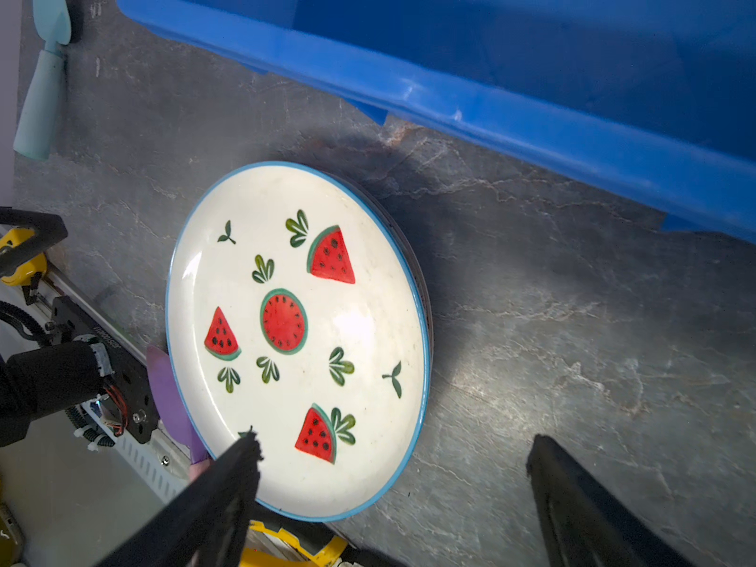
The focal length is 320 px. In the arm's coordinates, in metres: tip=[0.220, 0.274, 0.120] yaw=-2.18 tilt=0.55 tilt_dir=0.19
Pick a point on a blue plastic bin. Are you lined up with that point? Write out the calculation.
Blue plastic bin: pixel (677, 103)
Going straight down, the gripper lands at: (463, 344)
Error right in the image ≈ 0.093 m
Error up in the image ≈ 0.116 m
Image right, in the arm's axes = (cos(yaw), sin(yaw)) = (cos(-2.18), sin(-2.18)) = (-0.572, -0.820)
Image up, in the arm's axes = (-sin(yaw), cos(yaw)) = (0.820, -0.572)
Move = error right * image right + error up * image up = 0.093 * (-0.572, -0.820) + 0.116 * (0.820, -0.572) = (0.042, -0.143) m
Goal = tip + move = (0.220, 0.274) + (0.042, -0.143) = (0.262, 0.131) m
Distance to move = sqrt(0.042^2 + (-0.143)^2) = 0.149 m
Lined up (within 0.02 m)? 0.149 >= 0.02, so no
